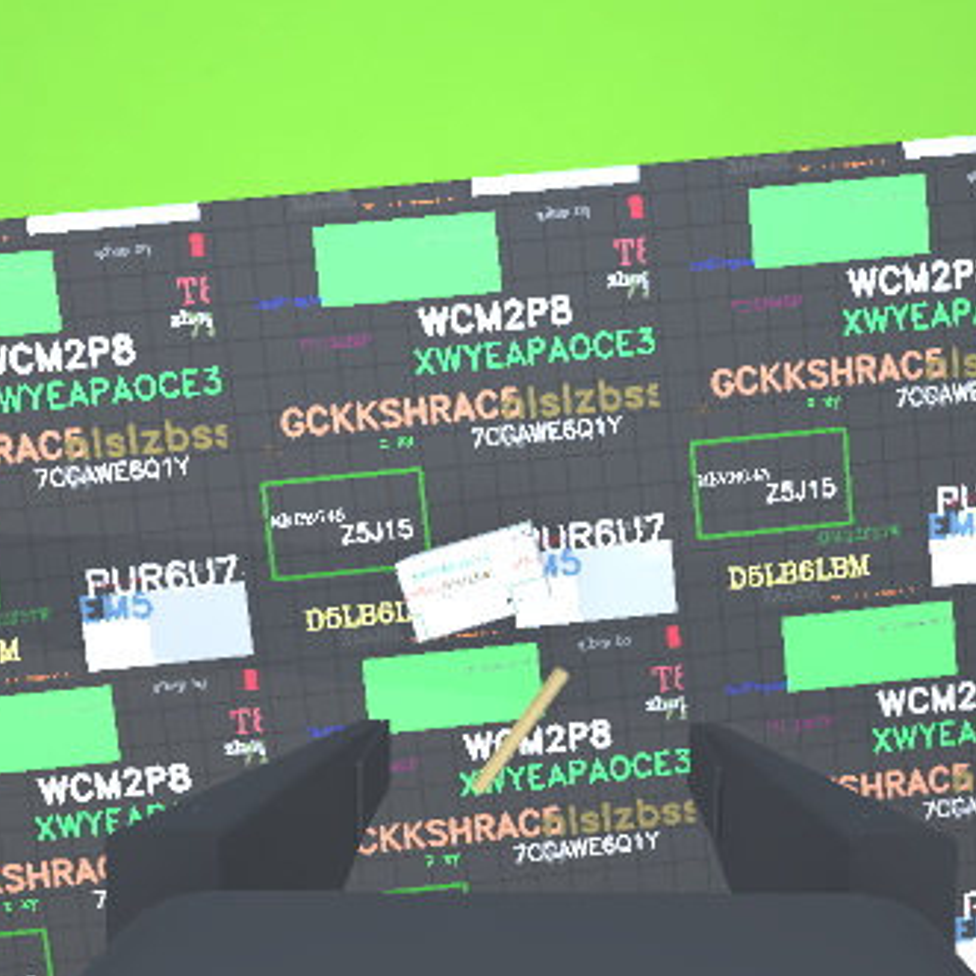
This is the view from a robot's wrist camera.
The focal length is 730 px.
Query: Which way to the driver bit at column 520, row 729 from the tool tip, left or right?
Result: left
Query: From the fingertips, how would one move along the gripper's axes to arrive at the box at column 473, row 582? Round it. Don't use digits.
Result: three centimetres to the left, then two centimetres up, then seventeen centimetres forward
Query: What is the projected distance from the fingertips to the driver bit at column 520, row 729 along the approach direction? Round it. Don't use digits.
Result: twenty-one centimetres
Query: Where's pixel column 75, row 918 relative to the claw, left or right?
Result: left
Query: What's the distance from my viewpoint to pixel column 75, row 918? Round it. Don't use digits.
Result: thirty-eight centimetres
Query: Sideways adjustment for pixel column 36, row 794? Round it. Don't use digits.
Result: twenty-six centimetres to the left
